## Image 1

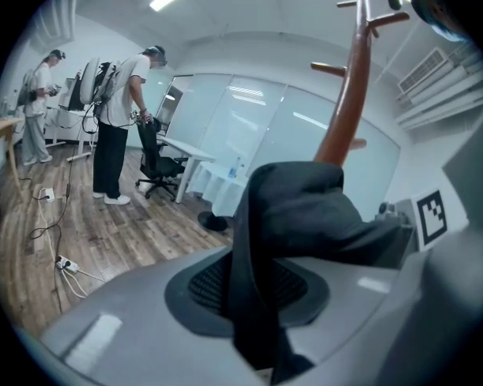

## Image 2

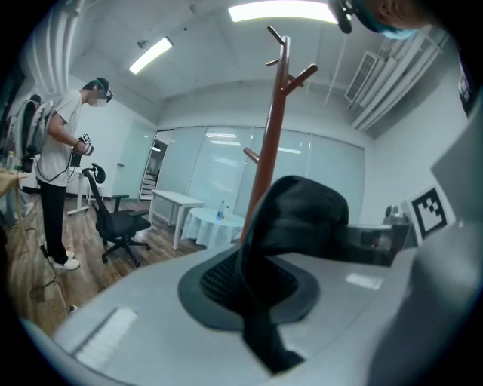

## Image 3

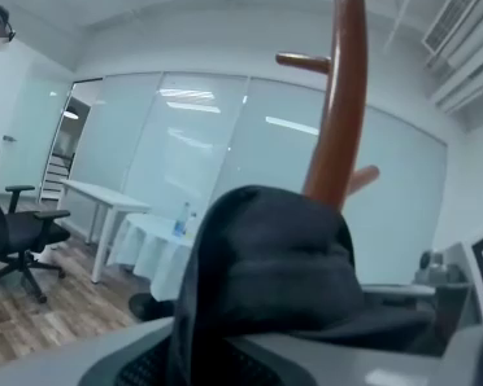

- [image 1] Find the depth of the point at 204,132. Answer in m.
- 2.10 metres
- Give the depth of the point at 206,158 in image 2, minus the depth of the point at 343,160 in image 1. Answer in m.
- 2.21 metres
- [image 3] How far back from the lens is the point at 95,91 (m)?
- 2.72 metres
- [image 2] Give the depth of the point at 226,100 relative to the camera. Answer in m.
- 2.40 metres
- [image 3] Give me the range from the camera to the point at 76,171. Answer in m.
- 2.26 metres
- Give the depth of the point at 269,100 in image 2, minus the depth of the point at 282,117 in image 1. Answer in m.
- 0.49 metres
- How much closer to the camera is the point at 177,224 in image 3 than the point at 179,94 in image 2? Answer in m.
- 1.46 metres
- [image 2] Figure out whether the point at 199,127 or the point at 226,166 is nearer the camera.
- the point at 226,166
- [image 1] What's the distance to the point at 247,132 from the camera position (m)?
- 1.84 metres
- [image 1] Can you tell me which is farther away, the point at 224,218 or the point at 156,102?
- the point at 156,102
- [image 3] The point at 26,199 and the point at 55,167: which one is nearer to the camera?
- the point at 26,199
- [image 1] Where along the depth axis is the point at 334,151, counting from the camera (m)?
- 0.09 metres
